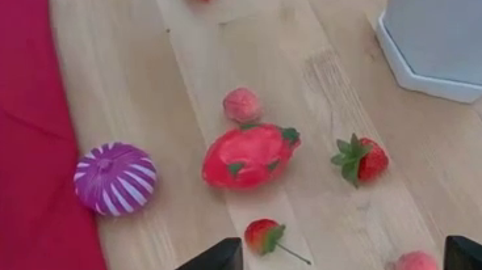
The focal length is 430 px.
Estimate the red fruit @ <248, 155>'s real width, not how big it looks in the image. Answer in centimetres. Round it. 6 cm
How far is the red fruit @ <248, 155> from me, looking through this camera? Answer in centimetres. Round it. 30 cm
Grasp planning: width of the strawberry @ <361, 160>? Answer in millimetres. 41 mm
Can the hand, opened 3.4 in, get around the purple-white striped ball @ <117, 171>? yes
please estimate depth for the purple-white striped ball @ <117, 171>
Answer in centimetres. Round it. 29 cm
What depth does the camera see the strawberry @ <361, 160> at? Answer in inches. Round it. 13 in
